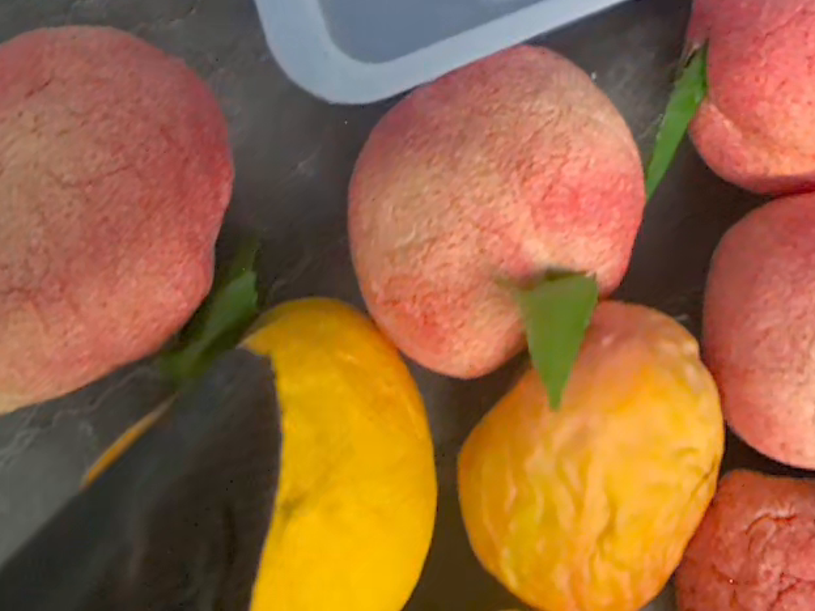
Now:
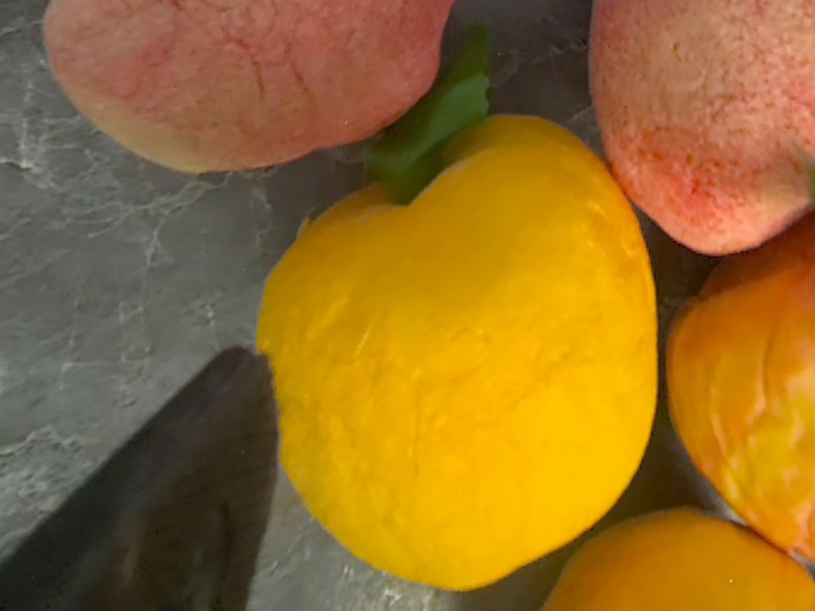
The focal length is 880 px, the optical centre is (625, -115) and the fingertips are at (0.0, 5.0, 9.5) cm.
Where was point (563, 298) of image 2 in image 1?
[313, 437]
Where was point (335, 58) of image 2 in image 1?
[106, 285]
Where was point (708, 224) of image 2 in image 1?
[445, 348]
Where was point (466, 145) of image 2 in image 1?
[241, 333]
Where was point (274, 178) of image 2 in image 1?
[95, 409]
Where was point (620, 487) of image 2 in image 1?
[404, 593]
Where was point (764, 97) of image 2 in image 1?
[460, 233]
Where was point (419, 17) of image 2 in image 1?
[181, 236]
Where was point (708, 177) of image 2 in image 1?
[431, 309]
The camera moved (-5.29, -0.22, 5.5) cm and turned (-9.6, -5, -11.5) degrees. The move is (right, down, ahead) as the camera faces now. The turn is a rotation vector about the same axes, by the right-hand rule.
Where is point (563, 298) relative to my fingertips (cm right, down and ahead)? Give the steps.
Match in image 1: (313, 437)
Lens distortion: small
Without the rotation = (313, 437) rotated by (9.6, 5, 11.5) degrees = (339, 182)
Shift in x = 339 − 563 = -224 px
Pixels from centre = 339 − 625 = -286 px
Depth = (focal length × move right − pixels from centre × move ahead) / shift = (880 × (-5.29) − (-286) × 5.5) / (-224) = (-4655.2 − (-1573)) / (-224) = -3082.2 / (-224) = 13.8 cm
Right of the camera ≈ -1.0 cm
Down from the camera ≈ 6.1 cm
From the fingertips = (right, down, depth) − fingertips = (-1.0, 6.1, 13.8) − (0.0, 5.0, 9.5) = (-1.0, 1.1, 4.3) cm
Between the fingers? no
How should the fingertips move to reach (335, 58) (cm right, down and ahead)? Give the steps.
Match in image 1: (106, 285)
Lens distortion: small
Without the rotation = (106, 285) rotated by (9.6, 5, 11.5) degrees = (178, 14)
Shift in x = 178 − 335 = -157 px
Pixels from centre = 178 − 625 = -447 px
Depth = (focal length × move right − pixels from centre × move ahead) / shift = (880 × (-5.29) − (-447) × 5.5) / (-157) = (-4655.2 − (-2458.5)) / (-157) = -2196.7 / (-157) = 14.0 cm
Right of the camera ≈ -4.6 cm
Down from the camera ≈ 2.6 cm
From the fingertips = (right, down, depth) − fingertips = (-4.6, 2.6, 14.0) − (0.0, 5.0, 9.5) = (-4.6, -2.4, 4.5) cm
Between the fingers? no
